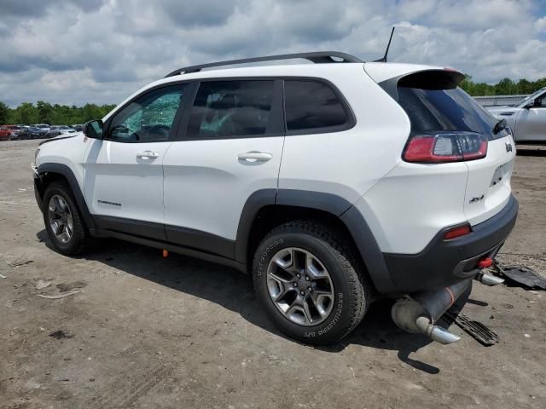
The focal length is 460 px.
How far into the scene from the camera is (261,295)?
10.6 ft

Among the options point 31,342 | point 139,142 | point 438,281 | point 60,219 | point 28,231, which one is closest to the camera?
point 438,281

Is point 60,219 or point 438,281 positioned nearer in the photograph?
point 438,281

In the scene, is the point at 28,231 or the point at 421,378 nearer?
the point at 421,378

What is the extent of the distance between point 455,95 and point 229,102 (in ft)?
5.29

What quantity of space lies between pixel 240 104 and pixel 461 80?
5.22 feet

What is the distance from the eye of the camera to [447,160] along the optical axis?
2.53 meters

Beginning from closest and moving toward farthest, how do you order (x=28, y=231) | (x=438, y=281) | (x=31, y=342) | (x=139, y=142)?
1. (x=438, y=281)
2. (x=31, y=342)
3. (x=139, y=142)
4. (x=28, y=231)

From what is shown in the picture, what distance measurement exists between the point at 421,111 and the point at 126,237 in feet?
9.38

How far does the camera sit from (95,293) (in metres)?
3.98

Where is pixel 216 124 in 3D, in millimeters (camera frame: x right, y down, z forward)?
(-436, -613, 3498)

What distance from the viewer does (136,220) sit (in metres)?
4.05

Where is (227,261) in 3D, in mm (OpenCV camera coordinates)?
(-349, 434, 3482)

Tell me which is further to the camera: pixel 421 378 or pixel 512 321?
pixel 512 321

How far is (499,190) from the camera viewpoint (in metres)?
3.01

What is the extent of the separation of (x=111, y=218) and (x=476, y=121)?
3205mm

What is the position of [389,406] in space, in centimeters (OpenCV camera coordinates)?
(63, 109, 245)

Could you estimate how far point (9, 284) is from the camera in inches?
166

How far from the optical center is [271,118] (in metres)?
3.17

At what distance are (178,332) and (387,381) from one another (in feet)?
4.89

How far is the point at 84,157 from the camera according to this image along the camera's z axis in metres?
4.43

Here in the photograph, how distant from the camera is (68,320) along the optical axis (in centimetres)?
347

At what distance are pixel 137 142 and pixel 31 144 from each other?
31.0 metres
